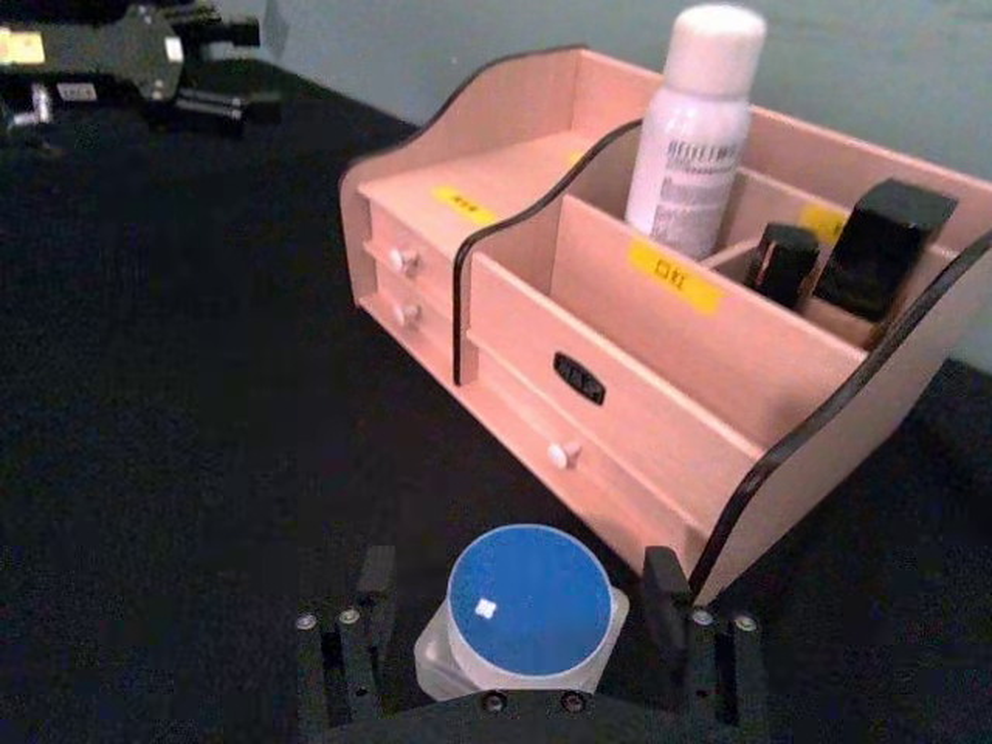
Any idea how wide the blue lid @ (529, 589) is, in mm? About 50 mm, judging by the image.
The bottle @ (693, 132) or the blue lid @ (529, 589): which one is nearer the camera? the blue lid
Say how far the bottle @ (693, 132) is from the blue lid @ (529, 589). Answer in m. approx 0.187 m
